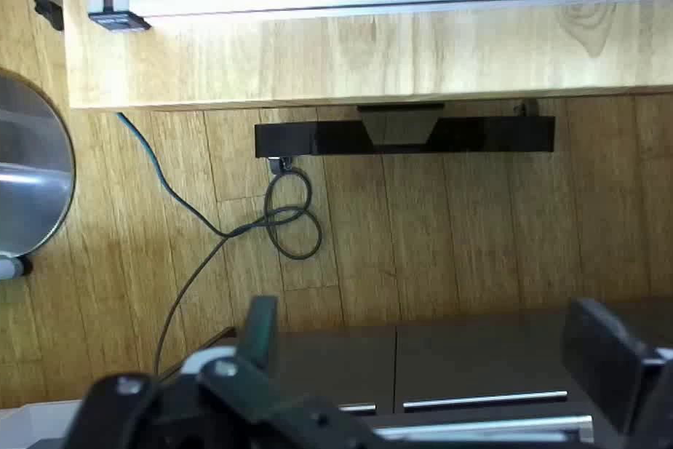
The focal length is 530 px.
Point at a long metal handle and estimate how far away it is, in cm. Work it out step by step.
Location: (546, 395)
Opposite edges: (403, 407), (567, 395)
Apparent span = √((567 - 403)² + (407 - 395)²) = 164 px
Actual span ≈ 17.4 cm
Distance = focal length · actual span / apparent span = 530 · 17.4 / 164 = 56.2 cm
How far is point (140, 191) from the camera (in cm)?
134.5
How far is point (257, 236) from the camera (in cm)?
130.7
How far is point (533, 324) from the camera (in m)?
0.99
